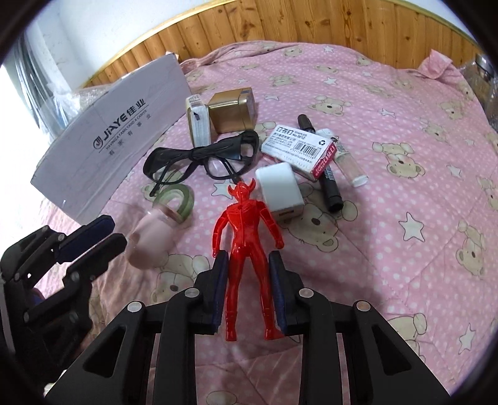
To stack the white charger on top of the green tape roll, which way across the picture must the white charger be moved, left or right? Answer in JSON.
Answer:
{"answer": "left"}
If a vertical line is drawn on the image halfway between the white charger and the green tape roll, is the white charger to its left or right? Answer in JSON.
Answer:
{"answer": "right"}
